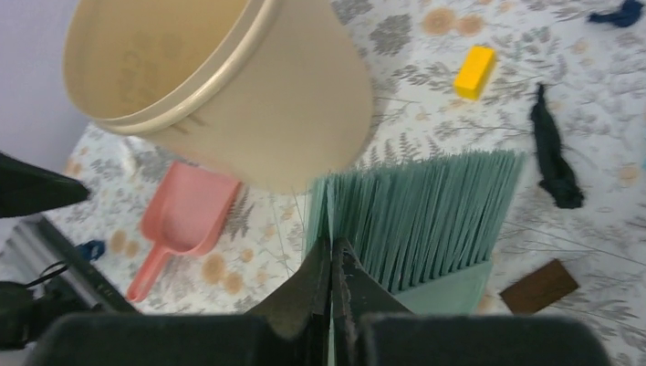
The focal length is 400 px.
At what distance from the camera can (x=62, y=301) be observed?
2.029ft

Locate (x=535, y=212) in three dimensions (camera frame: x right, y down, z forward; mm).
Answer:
(202, 28, 367)

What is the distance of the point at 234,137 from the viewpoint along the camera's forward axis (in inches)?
13.10

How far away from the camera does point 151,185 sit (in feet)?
2.110

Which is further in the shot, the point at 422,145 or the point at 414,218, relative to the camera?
the point at 422,145

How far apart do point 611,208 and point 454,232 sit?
0.800 feet

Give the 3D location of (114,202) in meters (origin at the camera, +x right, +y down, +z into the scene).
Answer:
(-0.352, 0.033, 0.674)

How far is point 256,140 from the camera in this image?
1.140 ft

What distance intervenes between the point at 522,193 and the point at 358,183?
0.958 ft

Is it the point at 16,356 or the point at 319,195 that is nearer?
the point at 319,195

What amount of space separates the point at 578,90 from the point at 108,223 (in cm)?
69.2

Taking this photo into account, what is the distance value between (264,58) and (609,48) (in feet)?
1.116

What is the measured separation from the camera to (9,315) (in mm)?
515

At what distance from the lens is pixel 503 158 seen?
19.1 cm

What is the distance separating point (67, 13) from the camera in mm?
744

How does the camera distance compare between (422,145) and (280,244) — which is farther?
(280,244)

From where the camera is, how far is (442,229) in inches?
7.28

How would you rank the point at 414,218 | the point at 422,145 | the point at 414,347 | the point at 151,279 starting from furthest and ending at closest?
the point at 151,279, the point at 422,145, the point at 414,218, the point at 414,347

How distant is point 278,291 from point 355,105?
353mm

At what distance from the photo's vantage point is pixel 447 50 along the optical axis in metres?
0.466

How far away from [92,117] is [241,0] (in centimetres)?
20.1

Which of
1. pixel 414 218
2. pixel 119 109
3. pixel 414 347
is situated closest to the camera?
pixel 414 347

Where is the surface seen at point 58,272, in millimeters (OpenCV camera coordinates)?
(-453, 154, 681)
